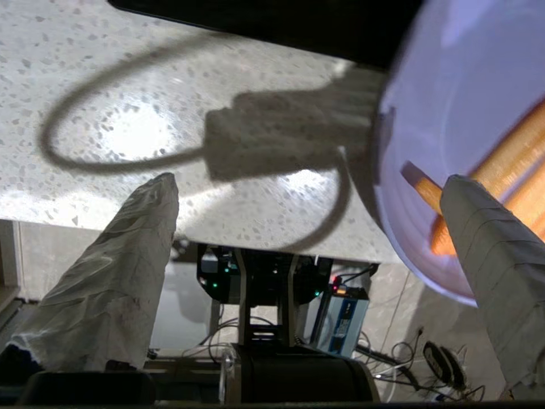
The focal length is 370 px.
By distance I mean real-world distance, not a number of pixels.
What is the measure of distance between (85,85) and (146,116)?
0.090 feet

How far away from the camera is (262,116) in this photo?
17.4 cm

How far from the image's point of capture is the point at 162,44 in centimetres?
15.8

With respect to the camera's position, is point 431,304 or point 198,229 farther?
point 431,304

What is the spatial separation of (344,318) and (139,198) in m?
0.865

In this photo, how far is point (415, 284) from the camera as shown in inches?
47.85

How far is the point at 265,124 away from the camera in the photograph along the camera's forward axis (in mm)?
176

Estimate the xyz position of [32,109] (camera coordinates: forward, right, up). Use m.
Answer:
(0.162, -0.104, 0.041)

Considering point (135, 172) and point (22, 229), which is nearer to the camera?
point (135, 172)

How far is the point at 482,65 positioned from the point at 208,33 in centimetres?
12.4

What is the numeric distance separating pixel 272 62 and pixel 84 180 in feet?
0.339

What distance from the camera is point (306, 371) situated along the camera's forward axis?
0.440m

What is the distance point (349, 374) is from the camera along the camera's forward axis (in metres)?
0.447

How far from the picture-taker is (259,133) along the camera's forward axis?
0.177 metres

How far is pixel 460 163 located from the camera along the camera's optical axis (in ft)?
0.609

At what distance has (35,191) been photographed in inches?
6.92

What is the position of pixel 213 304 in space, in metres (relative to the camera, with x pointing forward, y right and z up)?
(0.932, -0.147, -0.253)

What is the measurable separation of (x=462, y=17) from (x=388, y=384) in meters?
1.474

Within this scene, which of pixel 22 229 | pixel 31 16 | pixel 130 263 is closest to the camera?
pixel 130 263

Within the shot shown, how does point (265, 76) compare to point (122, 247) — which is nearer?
point (122, 247)

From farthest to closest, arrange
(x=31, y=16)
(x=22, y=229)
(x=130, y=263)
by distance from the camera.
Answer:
(x=22, y=229) → (x=31, y=16) → (x=130, y=263)

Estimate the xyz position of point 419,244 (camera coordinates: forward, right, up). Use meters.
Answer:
(0.196, 0.079, -0.021)
